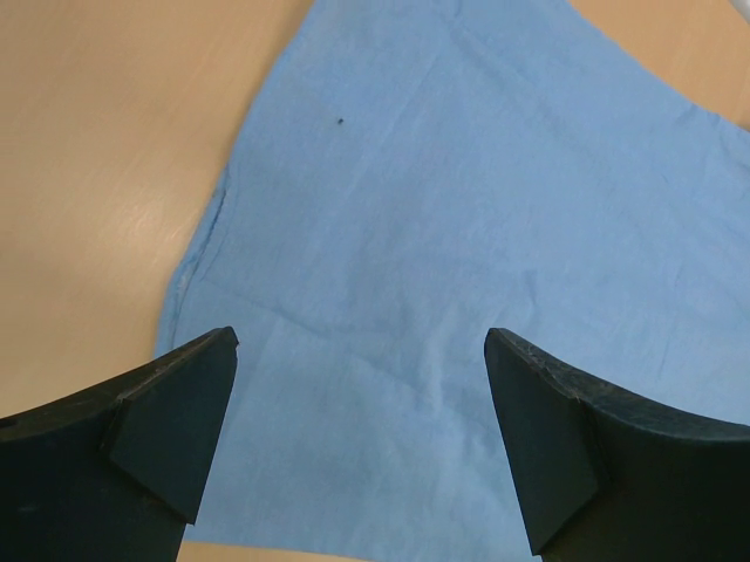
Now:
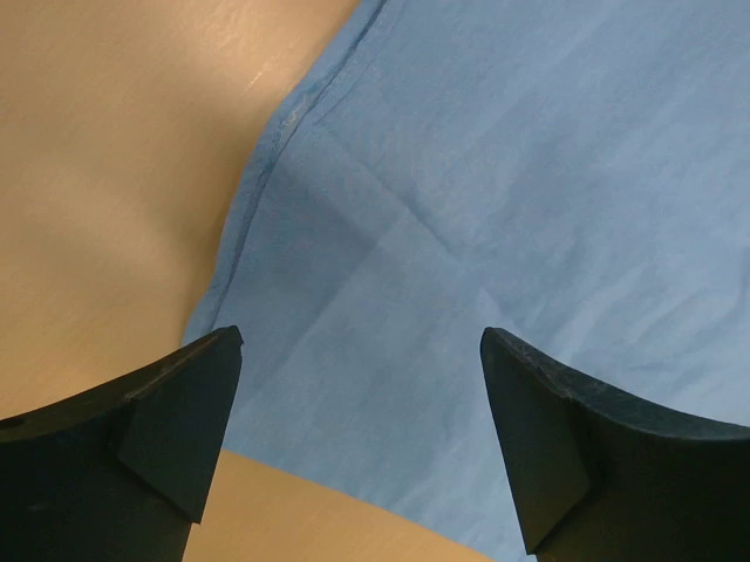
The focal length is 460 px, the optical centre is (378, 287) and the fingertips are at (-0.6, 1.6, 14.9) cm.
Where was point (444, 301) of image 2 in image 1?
[329, 371]
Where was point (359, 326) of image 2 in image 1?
[271, 408]
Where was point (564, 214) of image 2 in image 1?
[387, 288]
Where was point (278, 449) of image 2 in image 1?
[236, 526]
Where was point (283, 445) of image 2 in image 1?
[239, 522]
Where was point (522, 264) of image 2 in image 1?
[373, 328]
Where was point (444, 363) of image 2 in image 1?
[345, 418]
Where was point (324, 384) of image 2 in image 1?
[257, 462]
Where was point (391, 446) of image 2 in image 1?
[327, 498]
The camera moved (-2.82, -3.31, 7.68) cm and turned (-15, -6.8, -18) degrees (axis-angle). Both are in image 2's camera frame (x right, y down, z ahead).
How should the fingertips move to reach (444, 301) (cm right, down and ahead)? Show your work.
Same point in image 1: (329, 371)
Lens distortion: small
Without the rotation = (329, 371) rotated by (15, 6.8, 18) degrees = (379, 241)
Parallax in x = 379 − 444 = -65 px
Pixels from centre = 379 − 378 = 1 px
Depth = (focal length × move right − pixels from centre × move ahead) / parallax = (460 × (-2.82) − 1 × 7.68) / (-65) = (-1297.2 − 7.68) / (-65) = -1304.88 / (-65) = 20.1 cm
Right of the camera = (x − centre x) × depth / focal length = (444 − 378) × 20.1 / 460 = 2.9 cm
Down from the camera = (y − centre y) × depth / focal length = (301 − 287) × 20.1 / 460 = 0.6 cm
Offset = (right, down, depth) − fingertips = (2.9, 0.6, 20.1) − (-0.6, 1.6, 14.9) = (3.5, -1.0, 5.2) cm
Would closing now pinch that exact spot? no
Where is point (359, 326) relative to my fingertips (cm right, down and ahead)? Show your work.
Same point in image 1: (271, 408)
Lens distortion: small
Without the rotation = (271, 408) rotated by (15, 6.8, 18) degrees = (316, 257)
Parallax in y = 257 − 326 = -69 px
Pixels from centre = 257 − 287 = -30 px
Depth = (focal length × move down − pixels from centre × move ahead) / parallax = (460 × (-3.31) − (-30) × 7.68) / (-69) = (-1522.6 − (-230.4)) / (-69) = -1292.2 / (-69) = 18.7 cm
Right of the camera = (x − centre x) × depth / focal length = (359 − 378) × 18.7 / 460 = -0.8 cm
Down from the camera = (y − centre y) × depth / focal length = (326 − 287) × 18.7 / 460 = 1.6 cm
Offset = (right, down, depth) − fingertips = (-0.8, 1.6, 18.7) − (-0.6, 1.6, 14.9) = (-0.2, 0.0, 3.8) cm
Would closing now pinch that exact spot? no
